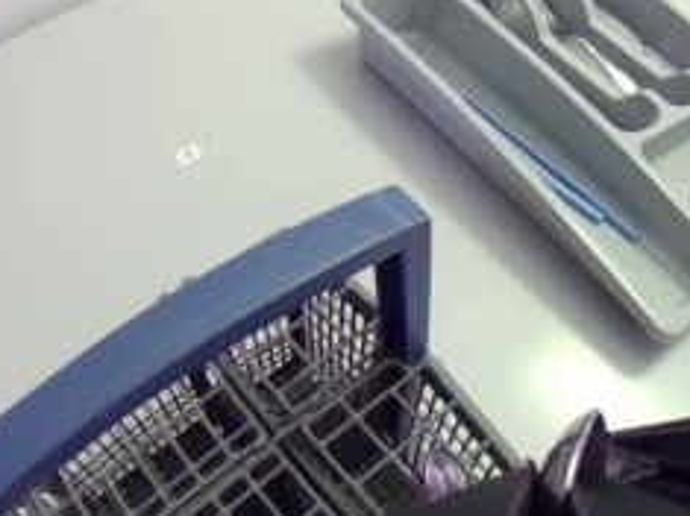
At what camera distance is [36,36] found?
569 mm

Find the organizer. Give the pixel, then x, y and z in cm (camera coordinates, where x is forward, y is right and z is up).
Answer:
(406,57), at (45.8, 3.8, 14.2)

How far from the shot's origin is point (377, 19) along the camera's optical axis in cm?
52.9

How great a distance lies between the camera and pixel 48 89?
52.6cm

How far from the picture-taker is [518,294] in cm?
41.0

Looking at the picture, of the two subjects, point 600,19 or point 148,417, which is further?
point 600,19

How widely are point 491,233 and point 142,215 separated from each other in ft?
0.787

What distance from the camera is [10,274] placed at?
16.52 inches

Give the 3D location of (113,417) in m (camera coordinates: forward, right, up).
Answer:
(0.140, -0.053, -0.033)

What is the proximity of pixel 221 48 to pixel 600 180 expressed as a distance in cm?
33.4

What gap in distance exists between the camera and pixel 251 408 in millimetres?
240

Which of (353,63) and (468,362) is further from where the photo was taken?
(353,63)

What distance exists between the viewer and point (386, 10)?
0.528 m

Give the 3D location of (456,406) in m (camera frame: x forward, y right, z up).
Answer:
(0.240, 0.040, -0.055)

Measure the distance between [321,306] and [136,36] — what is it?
1.360 ft

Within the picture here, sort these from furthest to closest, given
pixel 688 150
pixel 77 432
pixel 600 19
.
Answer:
pixel 600 19
pixel 688 150
pixel 77 432

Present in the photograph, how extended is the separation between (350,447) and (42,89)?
1.468 feet

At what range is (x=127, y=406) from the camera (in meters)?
0.141
